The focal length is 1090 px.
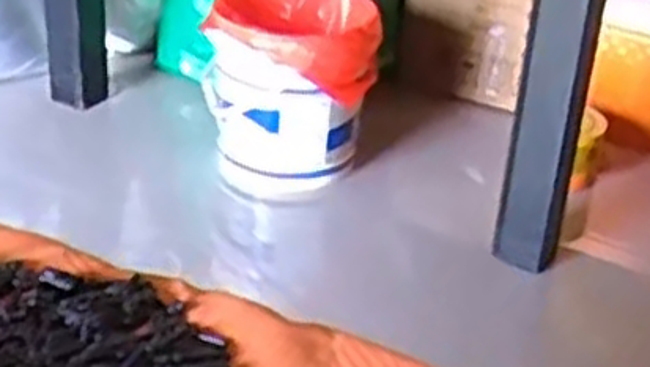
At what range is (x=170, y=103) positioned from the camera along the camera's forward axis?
2023 mm

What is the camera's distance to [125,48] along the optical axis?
212.4cm

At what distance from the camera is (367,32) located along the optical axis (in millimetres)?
1659

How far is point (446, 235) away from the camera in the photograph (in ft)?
6.917

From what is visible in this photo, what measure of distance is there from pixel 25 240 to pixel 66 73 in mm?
1323

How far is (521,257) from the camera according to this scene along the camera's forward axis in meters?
1.579

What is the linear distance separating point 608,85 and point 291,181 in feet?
1.893

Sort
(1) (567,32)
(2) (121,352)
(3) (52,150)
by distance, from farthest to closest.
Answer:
(3) (52,150) → (1) (567,32) → (2) (121,352)

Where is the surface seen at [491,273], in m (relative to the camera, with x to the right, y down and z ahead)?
(0.321, 0.173, 2.115)

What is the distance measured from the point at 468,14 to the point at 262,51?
20.69 inches

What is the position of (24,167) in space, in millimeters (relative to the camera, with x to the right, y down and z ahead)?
(-544, -29, 1949)

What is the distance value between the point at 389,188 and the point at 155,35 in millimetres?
532

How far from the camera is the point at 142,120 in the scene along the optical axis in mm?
1991

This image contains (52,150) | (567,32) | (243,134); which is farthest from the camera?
(52,150)

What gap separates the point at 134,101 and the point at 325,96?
538 millimetres

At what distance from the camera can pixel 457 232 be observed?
2.102 metres

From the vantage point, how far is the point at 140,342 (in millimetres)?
536

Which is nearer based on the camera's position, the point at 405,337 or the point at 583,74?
the point at 583,74

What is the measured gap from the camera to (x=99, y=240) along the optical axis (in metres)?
1.994

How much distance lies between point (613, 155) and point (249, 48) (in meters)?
0.720

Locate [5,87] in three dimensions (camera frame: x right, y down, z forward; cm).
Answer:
(-56.6, -17.1, 191.1)

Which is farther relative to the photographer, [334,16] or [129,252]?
[129,252]

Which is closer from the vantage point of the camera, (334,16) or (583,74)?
(583,74)
